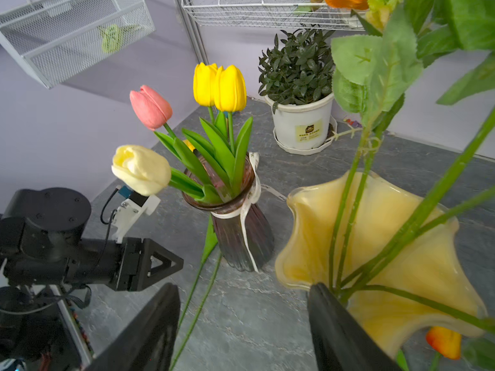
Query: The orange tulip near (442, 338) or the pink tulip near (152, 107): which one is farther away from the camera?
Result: The orange tulip lies farther out.
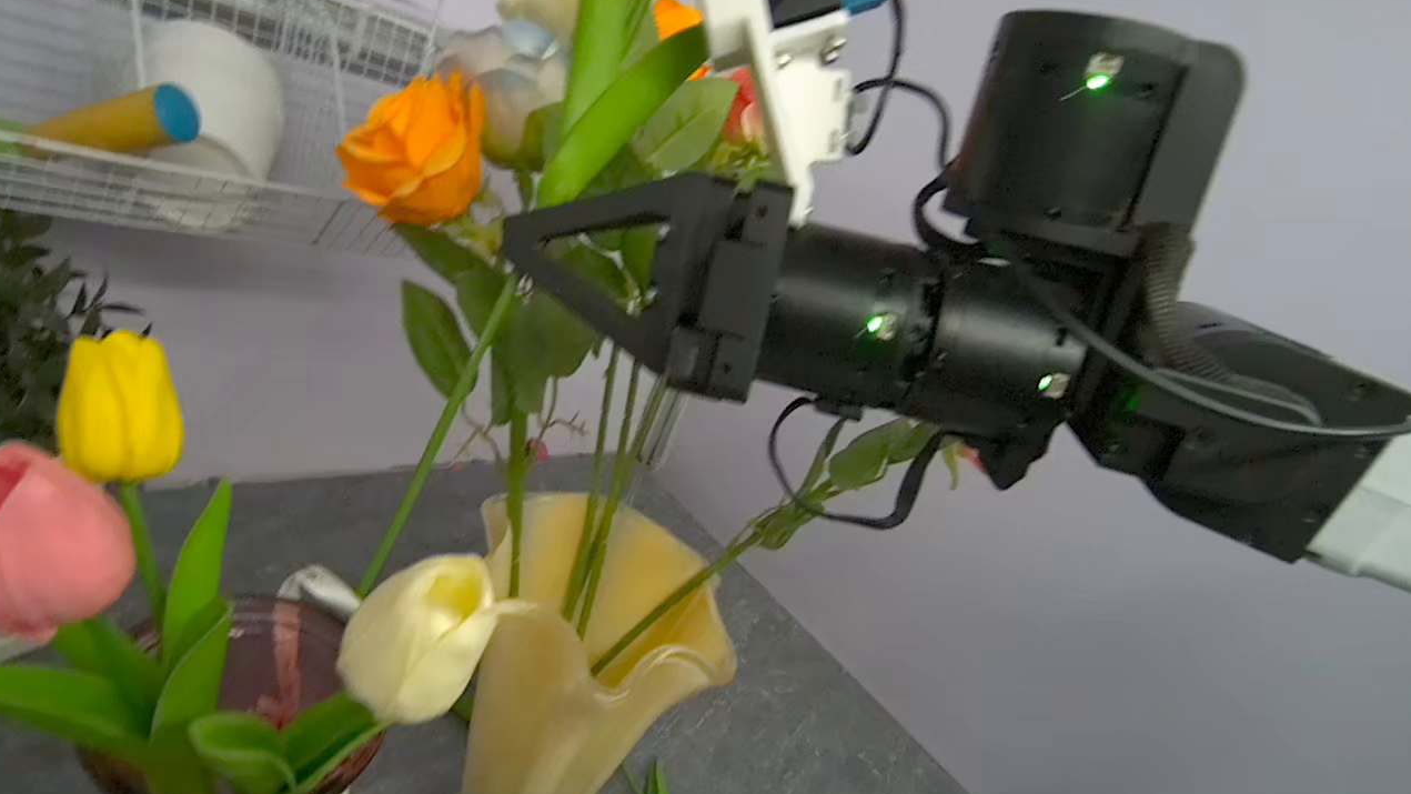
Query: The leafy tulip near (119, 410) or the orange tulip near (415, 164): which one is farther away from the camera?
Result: The orange tulip lies farther out.
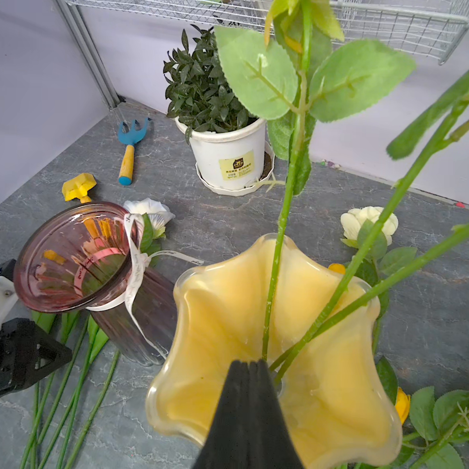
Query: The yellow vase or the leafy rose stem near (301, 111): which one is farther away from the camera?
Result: The yellow vase lies farther out.
